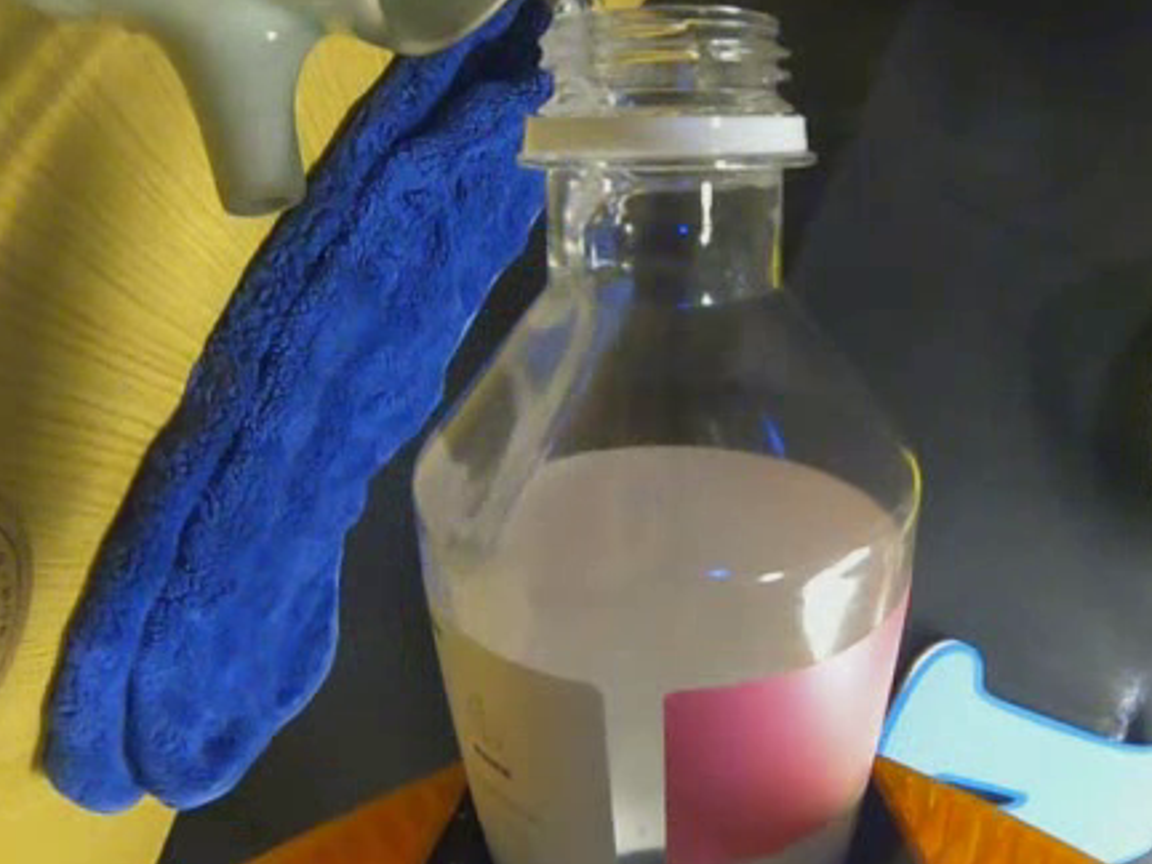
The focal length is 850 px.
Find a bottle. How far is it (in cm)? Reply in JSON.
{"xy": [662, 484], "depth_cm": 7.8}
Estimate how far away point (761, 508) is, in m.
0.078
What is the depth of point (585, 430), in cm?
8.1
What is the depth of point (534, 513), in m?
0.079
